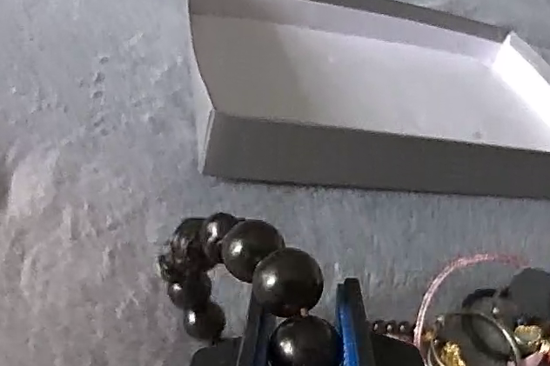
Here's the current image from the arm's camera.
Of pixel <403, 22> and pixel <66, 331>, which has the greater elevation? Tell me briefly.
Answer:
It's pixel <403, 22>.
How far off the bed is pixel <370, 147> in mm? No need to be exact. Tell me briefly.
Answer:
It's 29 mm up.
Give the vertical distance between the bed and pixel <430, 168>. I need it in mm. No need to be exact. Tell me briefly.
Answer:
Its height is 19 mm.
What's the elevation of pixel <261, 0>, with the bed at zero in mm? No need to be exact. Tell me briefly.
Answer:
It's 17 mm up.
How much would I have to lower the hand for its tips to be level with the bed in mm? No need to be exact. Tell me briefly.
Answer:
The tips are 59 mm up.
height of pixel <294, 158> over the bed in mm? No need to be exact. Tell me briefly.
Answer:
It's 18 mm up.
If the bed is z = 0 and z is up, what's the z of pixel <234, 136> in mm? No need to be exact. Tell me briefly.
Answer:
It's 27 mm up.
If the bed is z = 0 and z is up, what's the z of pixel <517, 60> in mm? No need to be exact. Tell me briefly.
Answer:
Its height is 20 mm.
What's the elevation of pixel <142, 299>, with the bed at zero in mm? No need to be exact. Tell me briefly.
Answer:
It's 0 mm up.
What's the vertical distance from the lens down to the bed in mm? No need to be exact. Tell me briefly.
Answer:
It's 163 mm up.
